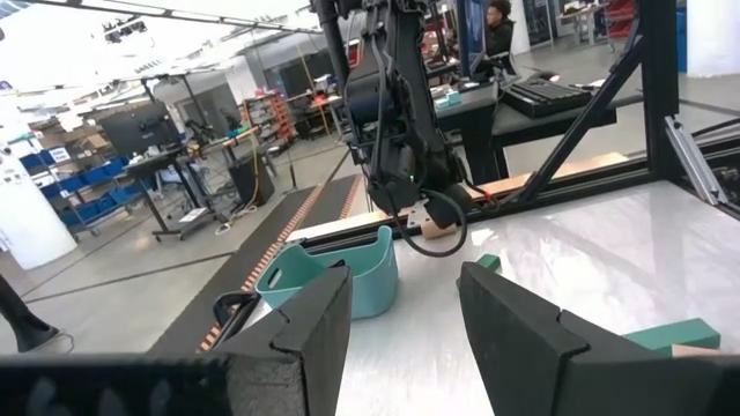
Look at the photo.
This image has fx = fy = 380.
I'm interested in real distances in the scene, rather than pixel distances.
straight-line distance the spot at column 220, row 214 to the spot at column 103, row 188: 2.42 metres.
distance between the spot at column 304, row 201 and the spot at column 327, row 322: 4.08 metres.
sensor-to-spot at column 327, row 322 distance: 0.07 metres.
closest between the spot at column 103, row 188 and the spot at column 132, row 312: The spot at column 132, row 312.
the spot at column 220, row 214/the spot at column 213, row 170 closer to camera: The spot at column 220, row 214.
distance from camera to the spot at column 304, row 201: 4.08 metres.
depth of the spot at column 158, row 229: 4.75 metres.
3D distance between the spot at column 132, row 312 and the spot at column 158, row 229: 2.09 metres.
